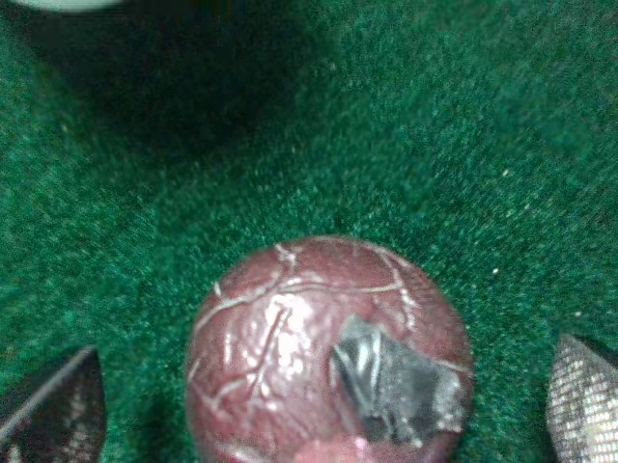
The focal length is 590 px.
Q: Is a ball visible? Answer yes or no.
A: Yes.
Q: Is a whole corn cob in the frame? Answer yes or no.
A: No.
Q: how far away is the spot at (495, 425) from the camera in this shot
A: 0.157m.
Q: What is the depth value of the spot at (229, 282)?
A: 0.118m.
